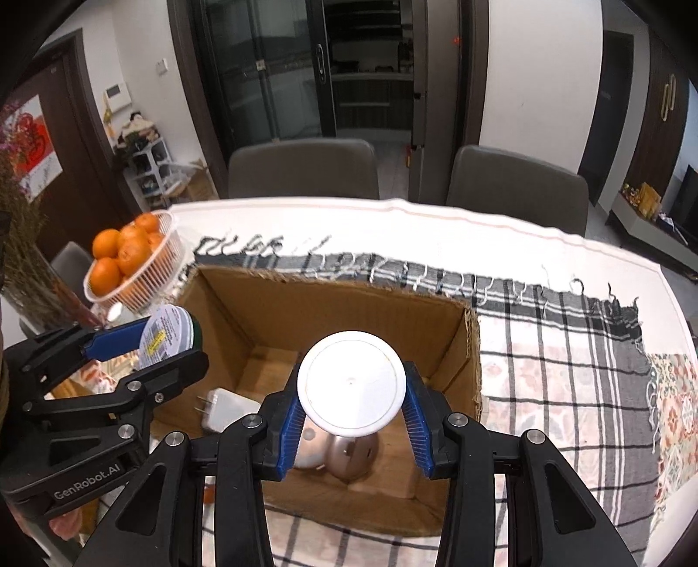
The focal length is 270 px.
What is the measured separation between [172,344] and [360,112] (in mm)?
3295

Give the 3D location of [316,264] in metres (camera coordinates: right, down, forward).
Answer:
(-0.057, -0.056, 0.416)

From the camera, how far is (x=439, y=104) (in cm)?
108.2

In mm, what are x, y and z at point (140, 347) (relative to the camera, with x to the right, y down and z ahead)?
(-133, 29, 128)

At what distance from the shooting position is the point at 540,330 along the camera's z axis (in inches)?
12.32

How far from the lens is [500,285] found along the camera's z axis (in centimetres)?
36.8

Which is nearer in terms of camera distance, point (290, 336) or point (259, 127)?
point (290, 336)

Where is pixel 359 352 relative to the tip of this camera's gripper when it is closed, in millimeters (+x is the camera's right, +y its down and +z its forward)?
(1, -17, -30)

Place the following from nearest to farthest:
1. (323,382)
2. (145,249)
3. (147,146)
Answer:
(323,382) → (145,249) → (147,146)

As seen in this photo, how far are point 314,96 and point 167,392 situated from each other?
5.009 ft

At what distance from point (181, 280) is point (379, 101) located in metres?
3.04

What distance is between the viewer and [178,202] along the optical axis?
1.38 metres

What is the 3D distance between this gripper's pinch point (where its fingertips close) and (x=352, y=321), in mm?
95

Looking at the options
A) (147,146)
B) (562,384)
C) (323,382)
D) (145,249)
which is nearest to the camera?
(323,382)

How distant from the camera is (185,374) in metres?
0.11

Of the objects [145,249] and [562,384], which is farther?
[145,249]

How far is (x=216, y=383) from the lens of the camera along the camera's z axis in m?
0.25

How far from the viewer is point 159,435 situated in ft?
0.47

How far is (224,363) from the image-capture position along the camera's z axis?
10.43 inches

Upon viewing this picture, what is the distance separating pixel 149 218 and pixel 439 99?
1.39 m

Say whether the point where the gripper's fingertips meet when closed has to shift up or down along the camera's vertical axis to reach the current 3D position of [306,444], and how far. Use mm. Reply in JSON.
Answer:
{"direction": "down", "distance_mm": 98}

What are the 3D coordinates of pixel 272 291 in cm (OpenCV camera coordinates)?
(-6.6, -0.8, 21.2)

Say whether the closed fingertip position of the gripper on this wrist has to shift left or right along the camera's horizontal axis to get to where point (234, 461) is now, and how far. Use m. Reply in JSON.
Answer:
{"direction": "left", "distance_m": 0.033}

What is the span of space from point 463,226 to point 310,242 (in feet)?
0.92

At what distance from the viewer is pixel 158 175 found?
1.25 metres

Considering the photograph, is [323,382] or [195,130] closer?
[323,382]

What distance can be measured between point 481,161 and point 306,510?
2.041 ft
